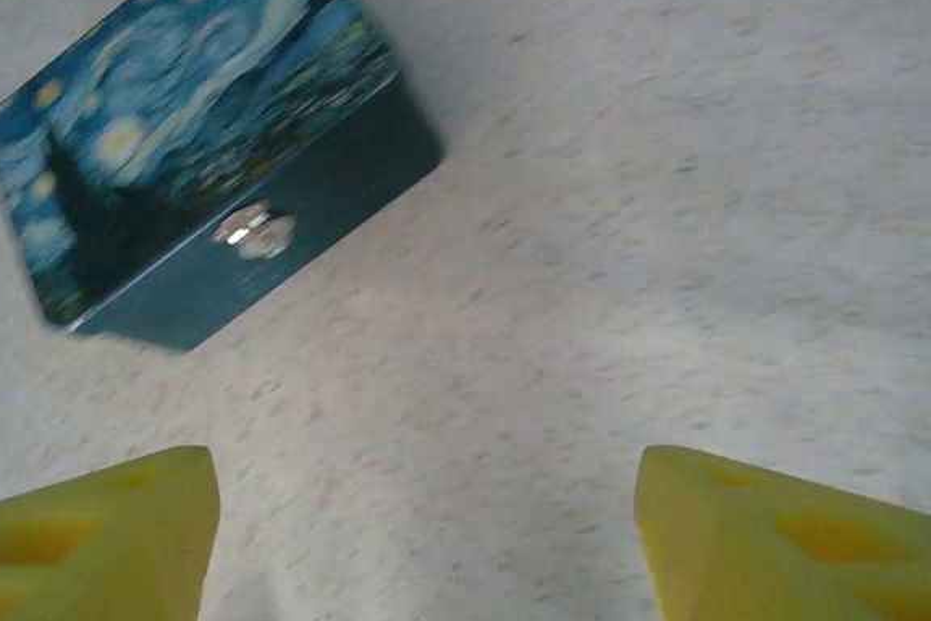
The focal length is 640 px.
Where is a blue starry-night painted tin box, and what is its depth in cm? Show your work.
Location: (231, 122)
Edge pixels: (28, 273), (367, 15)
Size in pixels = √((367 - 28)² + (273 - 15)²) = 426 px
Real size ≈ 17.1 cm
Distance = focal length × real size / size in pixels = 640 × 17.1 / 426 = 25.7 cm
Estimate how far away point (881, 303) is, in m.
0.226
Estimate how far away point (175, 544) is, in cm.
8.1
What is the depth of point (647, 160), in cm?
26.8
